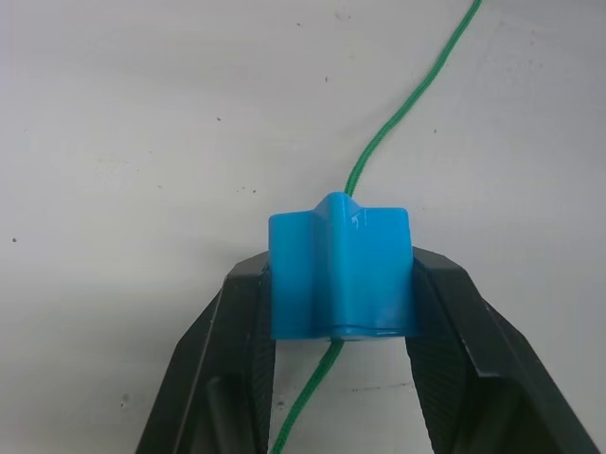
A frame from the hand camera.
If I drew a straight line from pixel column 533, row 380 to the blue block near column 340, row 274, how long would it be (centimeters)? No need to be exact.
~4 cm
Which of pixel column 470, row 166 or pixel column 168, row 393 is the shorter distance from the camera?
Pixel column 168, row 393
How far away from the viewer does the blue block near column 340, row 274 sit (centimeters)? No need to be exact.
~8 cm
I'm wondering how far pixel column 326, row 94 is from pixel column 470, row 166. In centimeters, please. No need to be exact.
~6 cm
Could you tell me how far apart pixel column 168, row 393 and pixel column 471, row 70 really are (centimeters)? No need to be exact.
~17 cm
